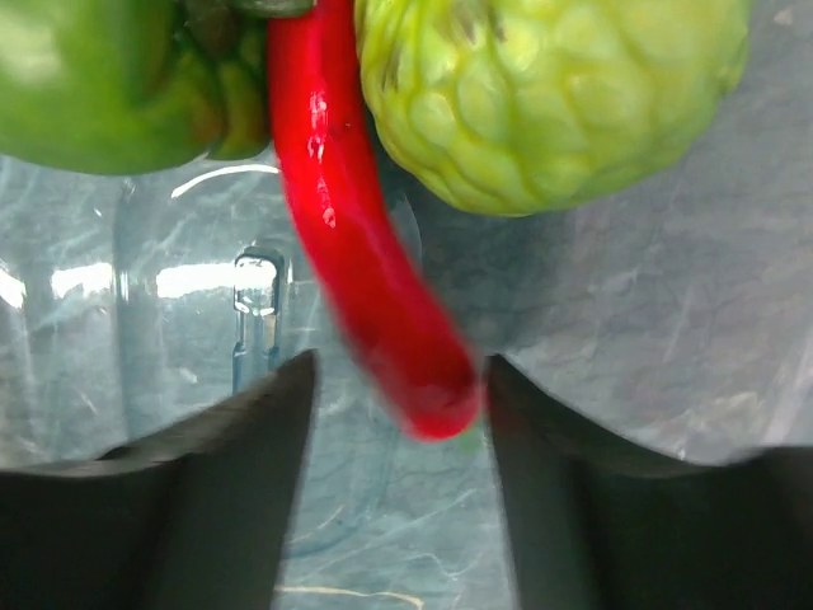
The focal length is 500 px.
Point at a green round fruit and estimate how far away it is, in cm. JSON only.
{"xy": [521, 107], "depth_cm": 7.6}
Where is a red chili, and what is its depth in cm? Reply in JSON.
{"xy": [402, 336], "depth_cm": 12.4}
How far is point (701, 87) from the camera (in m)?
0.073
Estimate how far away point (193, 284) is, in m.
0.164
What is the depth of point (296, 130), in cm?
10.9
